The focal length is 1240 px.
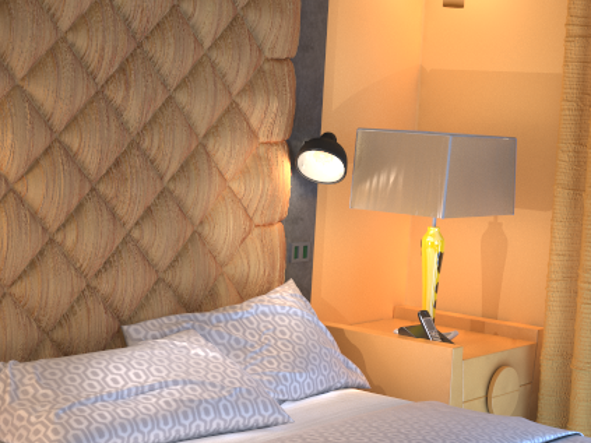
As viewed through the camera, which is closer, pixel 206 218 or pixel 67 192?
pixel 67 192

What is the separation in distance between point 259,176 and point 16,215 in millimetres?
1005

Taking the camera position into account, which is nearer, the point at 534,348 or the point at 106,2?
the point at 106,2

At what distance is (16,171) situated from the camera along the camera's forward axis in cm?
360

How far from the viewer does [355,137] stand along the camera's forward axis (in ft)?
16.1

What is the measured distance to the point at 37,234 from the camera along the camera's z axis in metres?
3.66

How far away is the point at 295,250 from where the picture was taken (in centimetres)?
460

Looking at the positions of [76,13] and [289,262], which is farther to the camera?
[289,262]

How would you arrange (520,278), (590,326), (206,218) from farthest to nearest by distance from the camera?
(520,278), (590,326), (206,218)

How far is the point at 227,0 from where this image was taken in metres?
4.14

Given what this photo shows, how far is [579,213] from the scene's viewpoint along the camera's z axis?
4577 mm

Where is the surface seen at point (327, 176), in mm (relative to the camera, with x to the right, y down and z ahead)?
(119, -164, 4551)

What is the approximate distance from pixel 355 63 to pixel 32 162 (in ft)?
5.28

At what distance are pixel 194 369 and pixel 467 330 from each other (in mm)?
1612

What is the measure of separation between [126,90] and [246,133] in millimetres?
558

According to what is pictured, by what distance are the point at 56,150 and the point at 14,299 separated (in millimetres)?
442

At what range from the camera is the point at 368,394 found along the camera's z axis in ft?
14.0

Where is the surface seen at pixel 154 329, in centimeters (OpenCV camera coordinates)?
(-44, 33, 399)

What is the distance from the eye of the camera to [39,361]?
141 inches

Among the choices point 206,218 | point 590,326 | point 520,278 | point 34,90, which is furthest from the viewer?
point 520,278

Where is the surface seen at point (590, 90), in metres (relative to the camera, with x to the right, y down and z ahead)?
(1.10, -0.49, 4.53)

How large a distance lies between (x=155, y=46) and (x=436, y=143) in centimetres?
105

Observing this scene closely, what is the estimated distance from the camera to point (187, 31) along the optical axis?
158 inches
